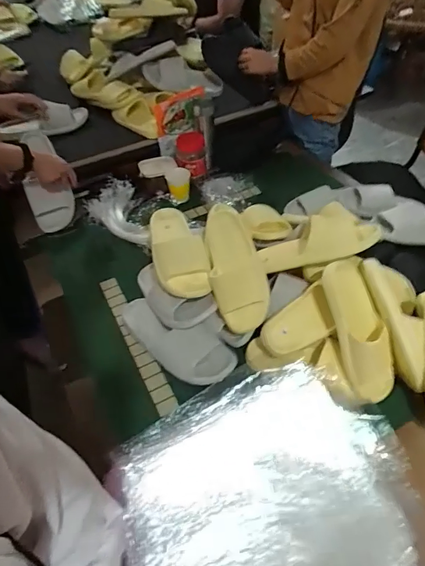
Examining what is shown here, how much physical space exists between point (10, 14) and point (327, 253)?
5.734 ft

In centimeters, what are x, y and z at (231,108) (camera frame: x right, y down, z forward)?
(6.3, -58.1, 134.6)

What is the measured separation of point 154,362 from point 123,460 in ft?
0.669

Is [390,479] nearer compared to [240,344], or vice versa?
[390,479]

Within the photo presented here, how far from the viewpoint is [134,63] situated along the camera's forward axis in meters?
1.229

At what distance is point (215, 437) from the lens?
2.213 feet

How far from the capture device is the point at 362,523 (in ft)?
1.997

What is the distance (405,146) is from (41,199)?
6.351ft

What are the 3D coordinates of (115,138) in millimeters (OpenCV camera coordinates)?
(-287, -431, 1202)

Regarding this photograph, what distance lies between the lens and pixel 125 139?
119.6 cm

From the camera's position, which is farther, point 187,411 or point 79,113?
point 79,113

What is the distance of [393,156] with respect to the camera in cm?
219.4

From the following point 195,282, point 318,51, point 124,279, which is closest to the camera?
point 195,282

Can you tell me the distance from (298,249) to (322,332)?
6.66 inches

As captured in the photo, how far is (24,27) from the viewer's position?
65.90 inches

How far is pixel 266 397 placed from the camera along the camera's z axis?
70.5cm

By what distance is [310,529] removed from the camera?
61.0 cm

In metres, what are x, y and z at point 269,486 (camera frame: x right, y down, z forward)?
(0.090, 0.322, 0.641)

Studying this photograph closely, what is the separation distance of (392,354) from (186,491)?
0.423 metres

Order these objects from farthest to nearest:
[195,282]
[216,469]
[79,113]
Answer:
[79,113]
[195,282]
[216,469]

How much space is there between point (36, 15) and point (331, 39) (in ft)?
4.114

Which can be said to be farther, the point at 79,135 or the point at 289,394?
the point at 79,135

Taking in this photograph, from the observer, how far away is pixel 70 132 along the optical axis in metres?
1.196
